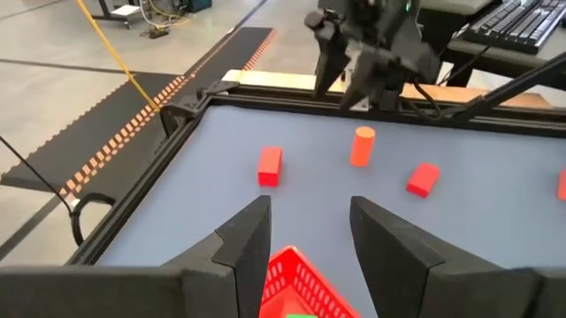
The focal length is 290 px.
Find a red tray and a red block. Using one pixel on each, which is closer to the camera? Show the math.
Red tray: at (299, 294), depth ≈ 31.2 cm
Red block: at (425, 175), depth ≈ 42.5 cm
Depths: 31.2 < 42.5
Closer to the camera: red tray
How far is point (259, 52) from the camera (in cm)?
290.3
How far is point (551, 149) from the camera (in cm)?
48.7
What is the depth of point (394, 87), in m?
0.529
